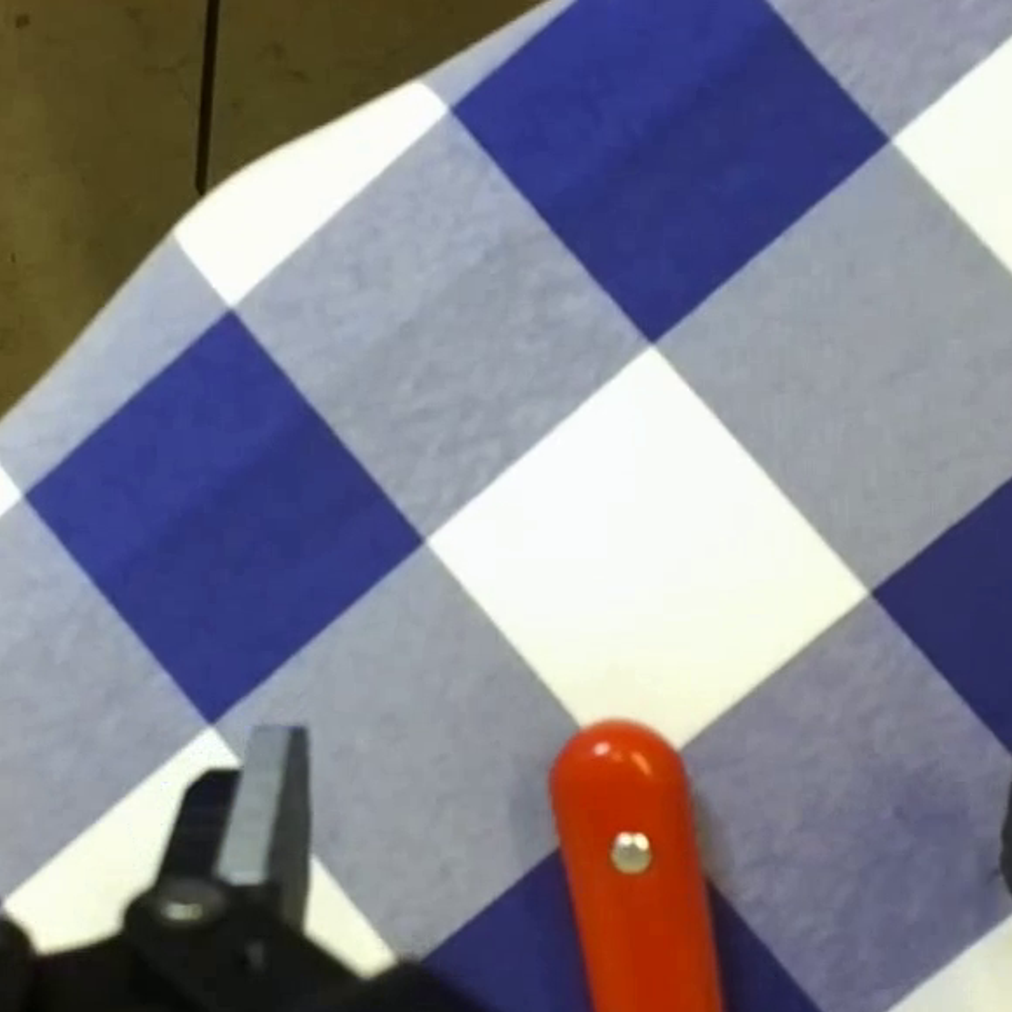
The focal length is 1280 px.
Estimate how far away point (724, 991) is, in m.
0.169
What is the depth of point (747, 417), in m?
0.169
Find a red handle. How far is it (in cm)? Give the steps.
Location: (616, 773)
Edges: (572, 901), (701, 879)
Size in pixels = √((701 − 572)² + (901 − 879)²) = 131 px
Actual size ≈ 1.6 cm
Distance = focal length × actual size / size in pixels = 1280 × 1.6 / 131 = 15.6 cm
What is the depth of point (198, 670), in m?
0.179
